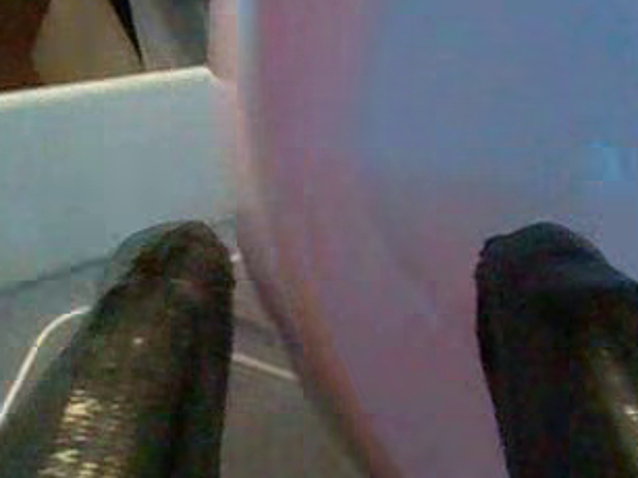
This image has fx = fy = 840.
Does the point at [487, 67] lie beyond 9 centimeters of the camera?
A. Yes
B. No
A

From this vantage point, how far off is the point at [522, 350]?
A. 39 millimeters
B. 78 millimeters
B

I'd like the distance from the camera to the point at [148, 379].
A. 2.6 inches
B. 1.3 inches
A

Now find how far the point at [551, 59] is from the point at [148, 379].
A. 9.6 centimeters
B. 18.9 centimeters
A

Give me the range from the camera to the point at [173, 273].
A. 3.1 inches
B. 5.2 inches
A

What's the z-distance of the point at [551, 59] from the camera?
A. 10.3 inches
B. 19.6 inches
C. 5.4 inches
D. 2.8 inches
C

